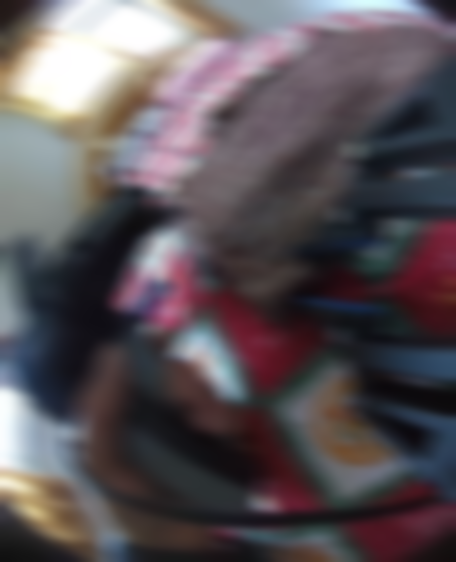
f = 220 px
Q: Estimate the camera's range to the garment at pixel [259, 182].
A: 15.1 cm
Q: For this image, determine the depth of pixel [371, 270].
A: 9.8 cm
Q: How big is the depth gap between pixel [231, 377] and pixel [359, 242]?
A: 7.0 cm
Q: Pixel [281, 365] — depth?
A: 11.8 cm
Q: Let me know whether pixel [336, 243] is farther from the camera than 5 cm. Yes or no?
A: yes
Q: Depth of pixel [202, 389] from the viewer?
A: 8.8 cm
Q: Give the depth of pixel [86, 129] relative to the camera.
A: 94.5 cm
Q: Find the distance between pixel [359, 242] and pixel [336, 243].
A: 1.1 cm
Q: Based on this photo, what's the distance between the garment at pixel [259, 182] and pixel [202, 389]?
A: 14.2 cm
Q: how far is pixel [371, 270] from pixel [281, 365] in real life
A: 7.4 cm
